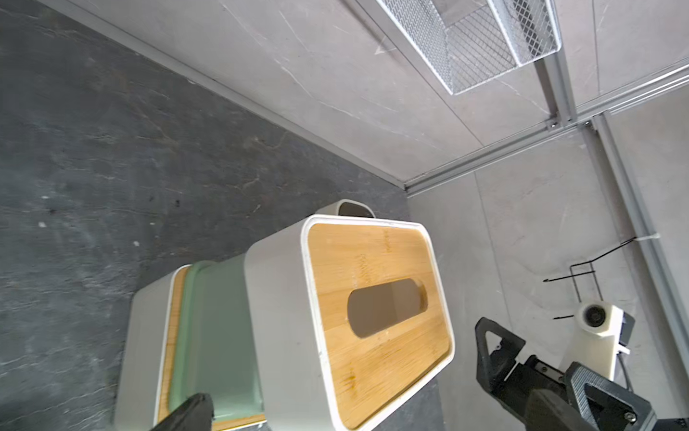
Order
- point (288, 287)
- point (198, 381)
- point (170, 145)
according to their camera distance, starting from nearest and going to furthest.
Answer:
1. point (288, 287)
2. point (198, 381)
3. point (170, 145)

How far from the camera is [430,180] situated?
903 mm

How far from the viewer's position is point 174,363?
0.256m

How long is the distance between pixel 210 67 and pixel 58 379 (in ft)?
1.301

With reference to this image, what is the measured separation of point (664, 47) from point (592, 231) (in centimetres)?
33.3

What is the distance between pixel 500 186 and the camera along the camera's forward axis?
791 mm

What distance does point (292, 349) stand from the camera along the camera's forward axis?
0.180 m

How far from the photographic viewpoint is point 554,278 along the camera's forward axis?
0.674 m

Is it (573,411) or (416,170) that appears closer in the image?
(573,411)

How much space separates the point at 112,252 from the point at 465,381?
2.505 feet

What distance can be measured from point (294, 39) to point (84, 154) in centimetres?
28.6

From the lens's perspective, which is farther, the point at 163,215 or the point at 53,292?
the point at 163,215

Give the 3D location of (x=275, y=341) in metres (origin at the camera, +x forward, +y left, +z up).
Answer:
(0.188, 0.039, -0.069)

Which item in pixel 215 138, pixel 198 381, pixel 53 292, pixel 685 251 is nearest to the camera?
pixel 198 381

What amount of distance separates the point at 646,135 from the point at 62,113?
0.929 metres

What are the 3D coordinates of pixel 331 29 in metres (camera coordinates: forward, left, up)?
(0.465, 0.016, 0.241)

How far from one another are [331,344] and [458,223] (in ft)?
2.435

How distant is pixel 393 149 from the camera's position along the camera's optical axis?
766 mm

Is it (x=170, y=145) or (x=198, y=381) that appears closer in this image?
(x=198, y=381)

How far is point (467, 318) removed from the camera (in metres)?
0.786

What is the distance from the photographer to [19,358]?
272 mm

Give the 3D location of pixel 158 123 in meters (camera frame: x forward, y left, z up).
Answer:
(0.418, 0.223, 0.103)

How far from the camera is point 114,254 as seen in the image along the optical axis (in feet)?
1.120
